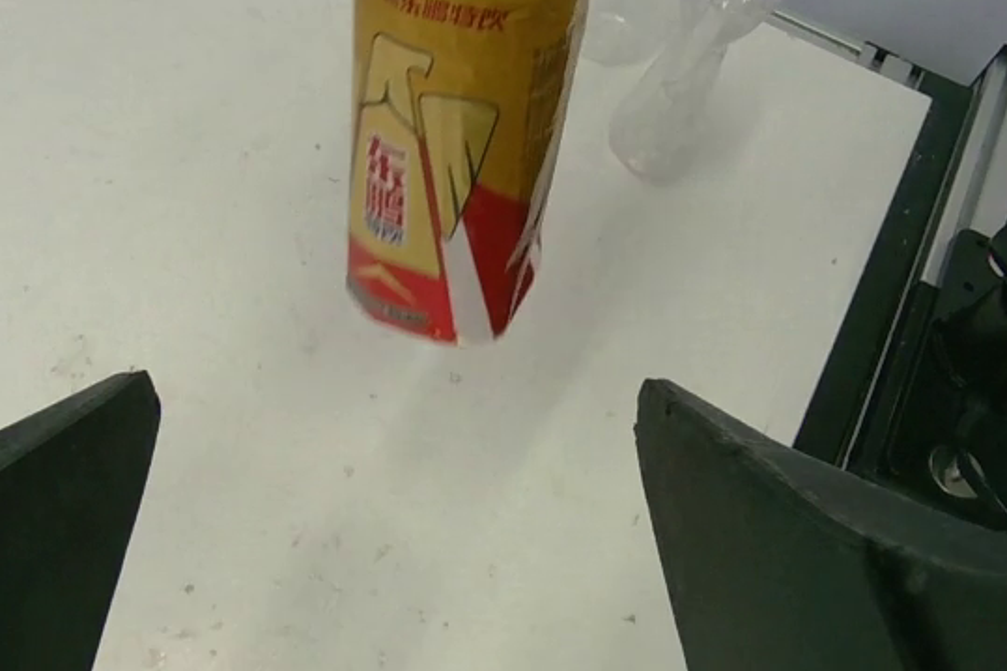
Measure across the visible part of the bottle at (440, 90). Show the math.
Actual size ≈ 5.6 cm
Edge pixels: (354, 88), (567, 93)
Apparent size = √((567 − 354)² + (93 − 88)²) = 213 px
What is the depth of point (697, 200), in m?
0.53
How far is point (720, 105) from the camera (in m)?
0.58
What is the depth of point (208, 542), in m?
0.39
